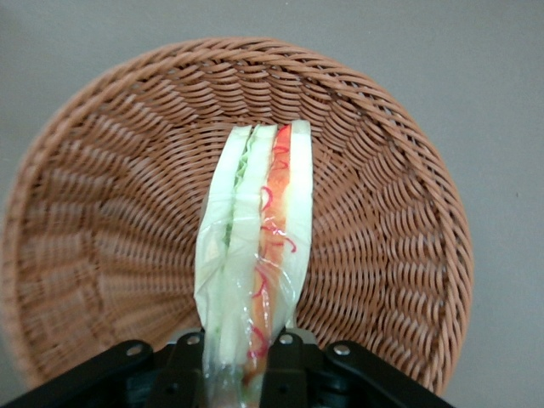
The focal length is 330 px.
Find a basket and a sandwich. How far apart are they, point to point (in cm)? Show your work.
Basket: at (382, 195), depth ≈ 23.0 cm
Sandwich: at (255, 264), depth ≈ 14.1 cm
Gap in the image plane ≈ 9.0 cm
Depth gap = 23.0 - 14.1 = 8.9 cm
Straight-line distance = sqrt(gap in the image plane^2 + depth gap^2) = sqrt(9.0^2 + 8.9^2) = 12.7 cm
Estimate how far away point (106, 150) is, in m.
0.224
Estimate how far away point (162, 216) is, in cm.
24.5
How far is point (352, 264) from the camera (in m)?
0.236
